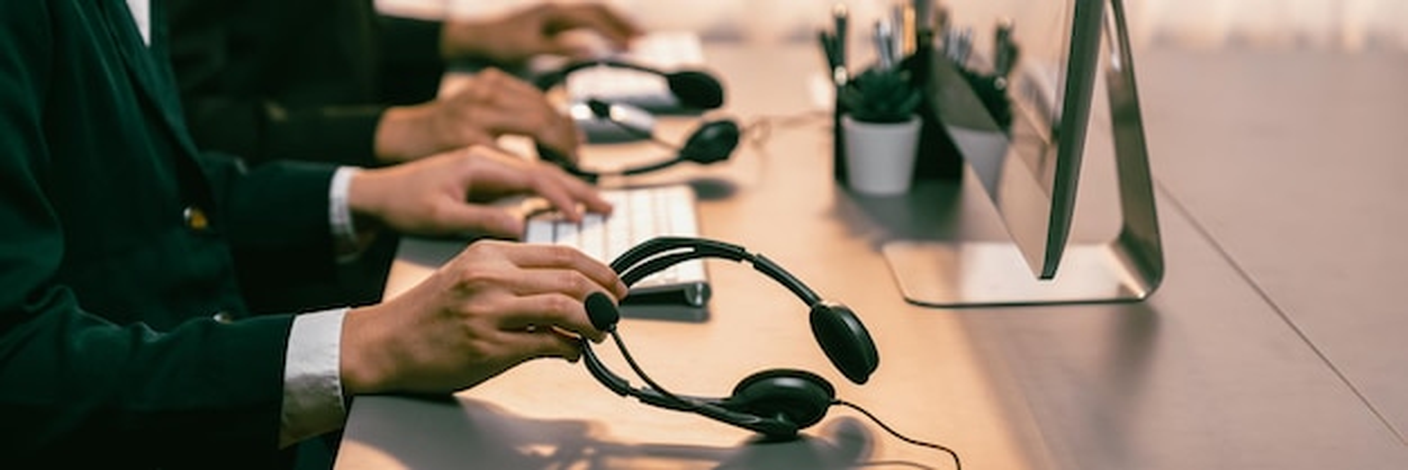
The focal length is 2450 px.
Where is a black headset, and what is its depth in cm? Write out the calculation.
Location: (763, 387)
Edges: (588, 297), (862, 383)
Size in the image = √((862 - 588)² + (383 - 297)²) = 287 px
Actual size ≈ 17.0 cm
Depth = focal length · actual size / size in the image = 2450 · 17.0 / 287 = 145.1 cm
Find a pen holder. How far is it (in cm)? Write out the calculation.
Location: (930, 131)
Edges: (833, 127), (948, 133)
Size in the image = √((948 - 833)² + (133 - 127)²) = 115 px
Actual size ≈ 8.8 cm
Depth = focal length · actual size / size in the image = 2450 · 8.8 / 115 = 187.5 cm
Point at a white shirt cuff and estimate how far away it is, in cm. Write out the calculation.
Location: (313, 376)
Edges: (302, 439), (322, 311)
Size in the image = √((322 - 302)² + (439 - 311)²) = 130 px
Actual size ≈ 7.8 cm
Depth = focal length · actual size / size in the image = 2450 · 7.8 / 130 = 147.0 cm
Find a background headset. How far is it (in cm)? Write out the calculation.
Location: (687, 97)
Edges: (538, 88), (738, 127)
Size in the image = √((738 - 538)² + (127 - 88)²) = 204 px
Actual size ≈ 15.9 cm
Depth = focal length · actual size / size in the image = 2450 · 15.9 / 204 = 191.0 cm
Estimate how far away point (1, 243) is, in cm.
144.0
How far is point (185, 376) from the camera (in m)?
1.47
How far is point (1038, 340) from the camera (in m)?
1.59
